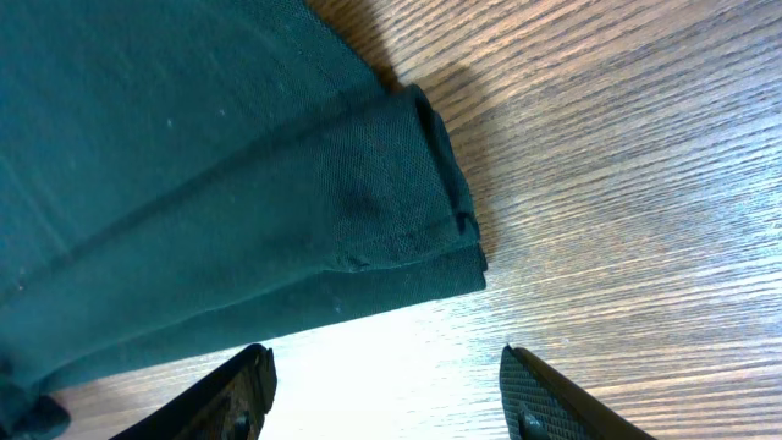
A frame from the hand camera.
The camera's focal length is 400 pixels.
1. How big is the gap between the gripper tips and the fabric at pixel (x=237, y=203)? Use centimeters. Leave out the unit.
10.7
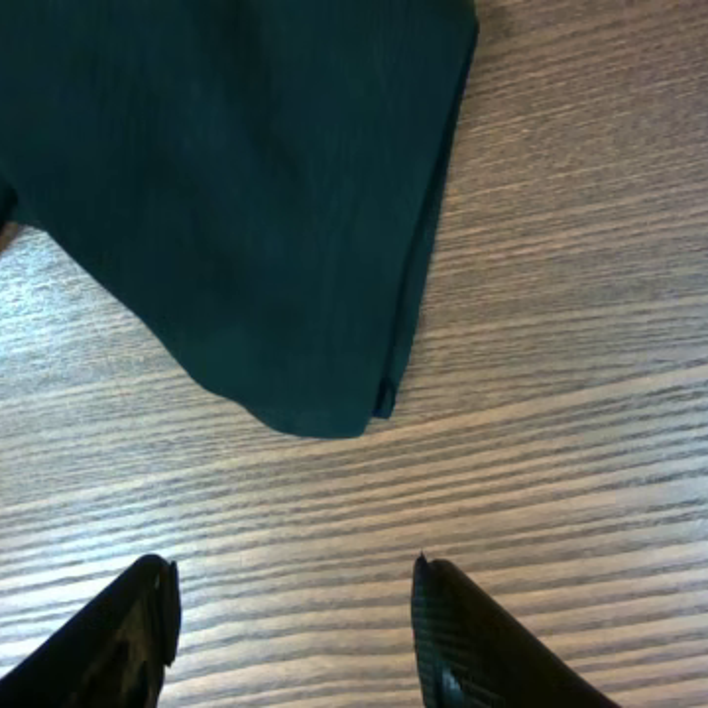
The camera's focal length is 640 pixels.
2. How big is the gap between the gripper tips and the dark fabric at pixel (x=211, y=134)? Use centimeters. Leave out the unit.
11.6
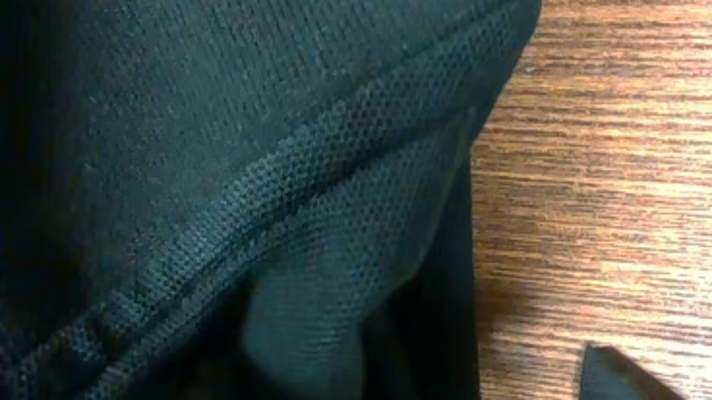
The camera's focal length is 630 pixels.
3. How big is the gap between the gripper tips and the dark fabric at pixel (x=153, y=58)? Use centimeters. Leave out the unit.
6.5
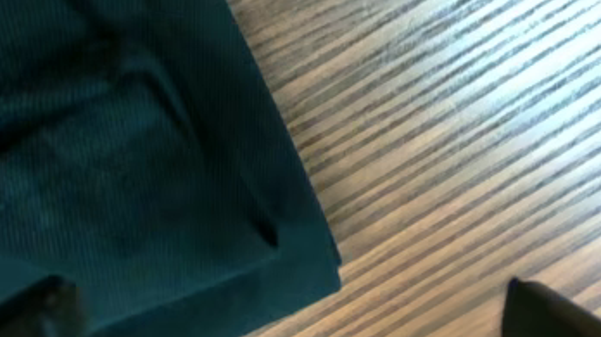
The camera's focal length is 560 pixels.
4. How big is the gap between the gripper tips and the dark fabric at pixel (x=14, y=128)? Use centimeters. Leave out the unit.
7.0
